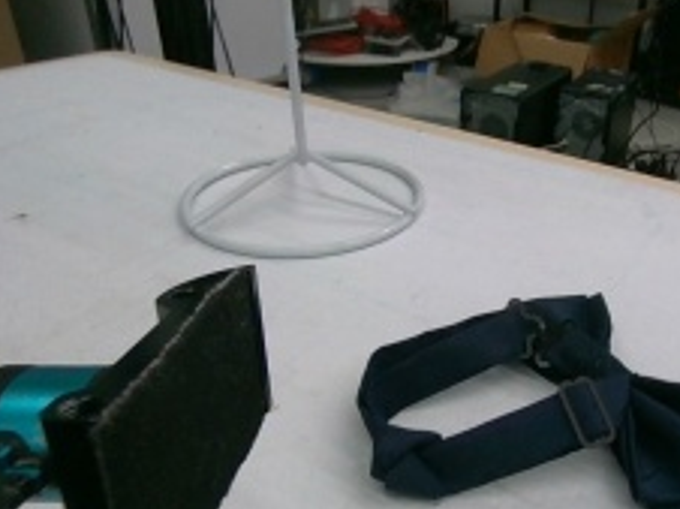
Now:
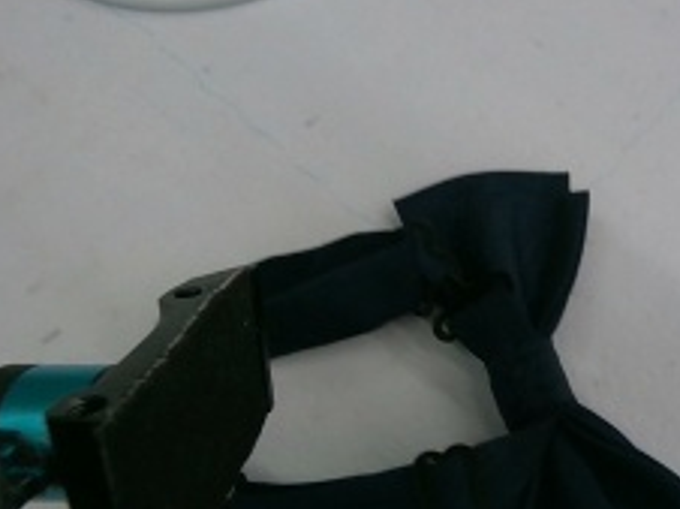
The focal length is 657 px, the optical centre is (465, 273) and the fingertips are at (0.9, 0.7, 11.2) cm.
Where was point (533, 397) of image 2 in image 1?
[610, 372]
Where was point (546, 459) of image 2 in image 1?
[631, 399]
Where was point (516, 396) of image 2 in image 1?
[600, 372]
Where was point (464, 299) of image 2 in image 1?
[551, 341]
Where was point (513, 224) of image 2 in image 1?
[565, 307]
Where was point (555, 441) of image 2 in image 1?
[632, 390]
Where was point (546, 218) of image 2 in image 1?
[582, 305]
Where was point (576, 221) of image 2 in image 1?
[599, 307]
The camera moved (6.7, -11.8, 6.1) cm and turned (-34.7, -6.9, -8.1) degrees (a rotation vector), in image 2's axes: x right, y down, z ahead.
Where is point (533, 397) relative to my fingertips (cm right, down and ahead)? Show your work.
Same point in image 1: (610, 372)
Lens distortion: small
Without the rotation = (610, 372) rotated by (34.7, 6.9, 8.1) degrees = (729, -22)
Shift in y = -22 - 397 = -419 px
Pixels from centre = -22 - 273 = -295 px
Depth = (focal length * move down - pixels from centre * move ahead) / shift = (657 * (-11.8) - (-295) * 6.1) / (-419) = (-7752.6 - (-1799.5)) / (-419) = -5953.1 / (-419) = 14.2 cm
Right of the camera = (x - centre x) * depth / focal length = (533 - 465) * 14.2 / 657 = 1.5 cm
Down from the camera = (y - centre y) * depth / focal length = (397 - 273) * 14.2 / 657 = 2.7 cm
Offset = (right, down, depth) - fingertips = (1.5, 2.7, 14.2) - (0.9, 0.7, 11.2) = (0.6, 2.0, 3.0) cm
Would closing now pinch that exact spot? no
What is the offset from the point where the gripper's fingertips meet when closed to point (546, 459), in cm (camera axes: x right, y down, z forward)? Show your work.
Same point in image 1: (631, 399)
Lens distortion: small
Without the rotation = (631, 399) rotated by (34.7, 6.9, 8.1) degrees = (743, 13)
Shift in y = 13 - 459 = -446 px
Pixels from centre = 13 - 273 = -260 px
Depth = (focal length * move down - pixels from centre * move ahead) / shift = (657 * (-11.8) - (-260) * 6.1) / (-446) = (-7752.6 - (-1586)) / (-446) = -6166.6 / (-446) = 13.8 cm
Right of the camera = (x - centre x) * depth / focal length = (546 - 465) * 13.8 / 657 = 1.7 cm
Down from the camera = (y - centre y) * depth / focal length = (459 - 273) * 13.8 / 657 = 3.9 cm
Offset = (right, down, depth) - fingertips = (1.7, 3.9, 13.8) - (0.9, 0.7, 11.2) = (0.8, 3.2, 2.6) cm
Would closing now pinch that exact spot? no
